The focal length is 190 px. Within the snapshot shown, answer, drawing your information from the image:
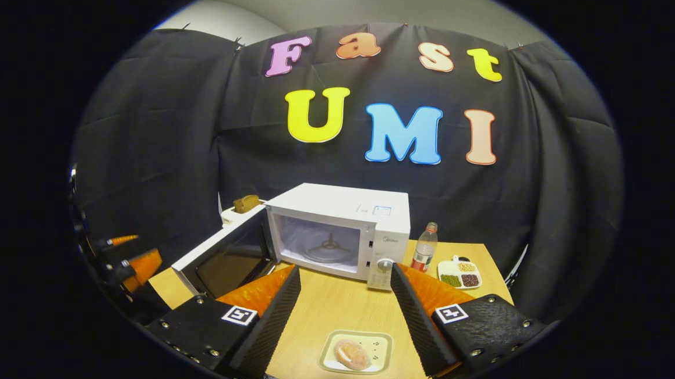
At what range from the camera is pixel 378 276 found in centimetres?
43.8

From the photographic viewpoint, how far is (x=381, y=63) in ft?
2.279

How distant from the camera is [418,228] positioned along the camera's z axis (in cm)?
81.6

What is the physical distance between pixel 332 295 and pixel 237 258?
27.8 centimetres

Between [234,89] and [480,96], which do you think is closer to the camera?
[480,96]

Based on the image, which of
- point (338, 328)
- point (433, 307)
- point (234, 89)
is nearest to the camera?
point (433, 307)

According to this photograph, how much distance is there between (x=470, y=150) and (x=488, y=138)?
13.1cm

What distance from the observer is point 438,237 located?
0.791 m

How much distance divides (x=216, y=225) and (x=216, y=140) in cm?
59.0

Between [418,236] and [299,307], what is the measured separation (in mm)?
663

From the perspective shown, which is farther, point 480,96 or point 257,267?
point 480,96

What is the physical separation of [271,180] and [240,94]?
0.628m

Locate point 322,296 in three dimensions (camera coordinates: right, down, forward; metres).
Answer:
(-0.045, 0.335, 0.438)

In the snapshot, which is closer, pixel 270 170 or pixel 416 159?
pixel 416 159

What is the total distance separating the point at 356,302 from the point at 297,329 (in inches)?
7.12

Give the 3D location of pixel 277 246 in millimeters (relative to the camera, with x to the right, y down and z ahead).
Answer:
(-190, 202, 541)

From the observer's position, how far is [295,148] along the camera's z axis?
892 millimetres

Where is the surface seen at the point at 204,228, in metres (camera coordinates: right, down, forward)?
(-0.869, 0.283, 0.969)

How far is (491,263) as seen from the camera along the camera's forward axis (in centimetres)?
47.6

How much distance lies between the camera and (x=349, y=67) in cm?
73.8

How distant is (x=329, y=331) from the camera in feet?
1.040

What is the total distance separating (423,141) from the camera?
73.7cm

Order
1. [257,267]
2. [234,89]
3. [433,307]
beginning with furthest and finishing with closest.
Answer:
[234,89], [257,267], [433,307]
